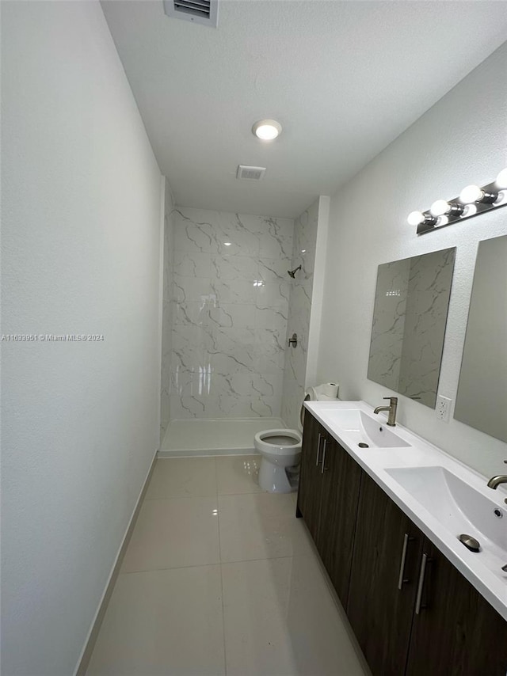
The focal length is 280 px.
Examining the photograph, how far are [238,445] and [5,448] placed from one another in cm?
247

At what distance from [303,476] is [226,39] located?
2.33 meters

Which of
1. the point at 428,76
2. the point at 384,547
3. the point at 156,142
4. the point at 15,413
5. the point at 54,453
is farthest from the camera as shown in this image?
the point at 156,142

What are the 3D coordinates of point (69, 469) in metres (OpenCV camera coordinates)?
(-0.62, 0.44, 0.95)

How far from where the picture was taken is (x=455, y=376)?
125 centimetres

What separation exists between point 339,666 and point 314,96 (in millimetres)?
2612

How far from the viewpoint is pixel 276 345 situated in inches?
142

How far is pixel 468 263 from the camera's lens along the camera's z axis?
1.23 m

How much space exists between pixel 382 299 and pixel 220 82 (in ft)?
4.81

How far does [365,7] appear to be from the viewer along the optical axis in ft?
3.26

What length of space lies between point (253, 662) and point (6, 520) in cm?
123

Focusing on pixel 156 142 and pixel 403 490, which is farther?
pixel 156 142

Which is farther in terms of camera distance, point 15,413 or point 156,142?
point 156,142

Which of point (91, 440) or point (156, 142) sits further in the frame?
point (156, 142)

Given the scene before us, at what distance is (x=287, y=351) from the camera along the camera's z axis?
355cm

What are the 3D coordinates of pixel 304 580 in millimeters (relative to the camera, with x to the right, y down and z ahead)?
(283, 1347, 1554)

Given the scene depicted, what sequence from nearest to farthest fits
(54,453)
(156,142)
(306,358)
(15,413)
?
(15,413) < (54,453) < (156,142) < (306,358)

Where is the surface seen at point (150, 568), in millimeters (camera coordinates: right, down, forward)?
(-577, 1290, 1564)

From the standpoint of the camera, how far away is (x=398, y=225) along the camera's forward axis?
5.53 feet

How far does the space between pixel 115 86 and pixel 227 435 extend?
9.62 feet

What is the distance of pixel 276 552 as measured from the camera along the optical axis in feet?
5.63

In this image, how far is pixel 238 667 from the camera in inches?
45.8

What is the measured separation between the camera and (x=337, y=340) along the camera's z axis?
2.38m
